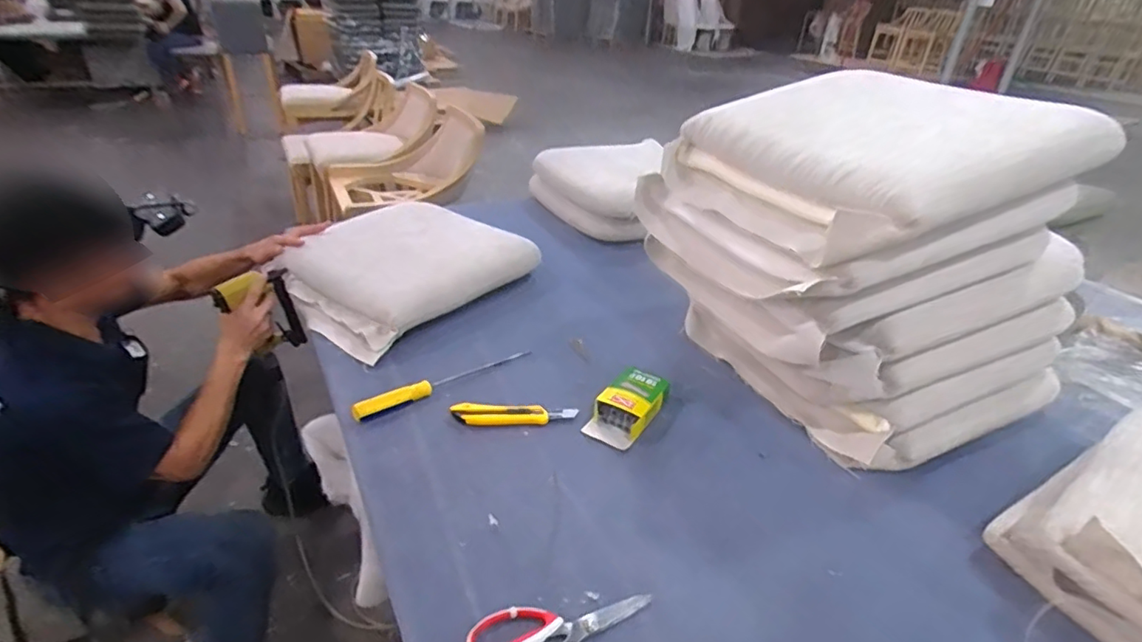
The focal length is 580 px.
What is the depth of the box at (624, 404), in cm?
88.4
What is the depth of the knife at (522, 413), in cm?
84.4
